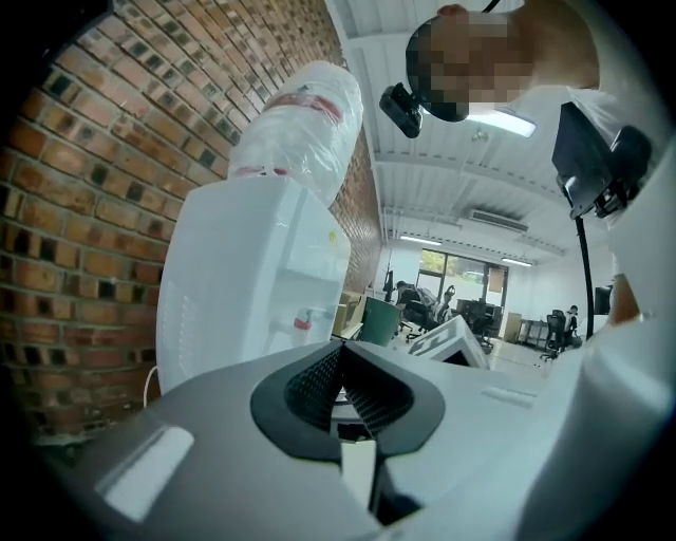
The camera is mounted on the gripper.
Operator: the point at (355,246) vs the dispenser located at (243,285), which is further away
Robot: point at (355,246)
Operator: I want to know how far the point at (415,274) is from the camera. Use centimetres. Digits only.
Robot: 424
Operator: Could you estimate how far the point at (432,261) is from the camera? Use centimetres. Digits only.
Robot: 425
Operator: What's the distance to the point at (468,265) from the camera position? Use centimetres. Digits only.
Robot: 398
Operator: which of the point at (334,388) and the point at (407,278) does the camera see from farther away
Robot: point at (407,278)
Operator: Checking: how far is the point at (361,265) from my camera right now? Use centimetres. Digits only.
Robot: 259
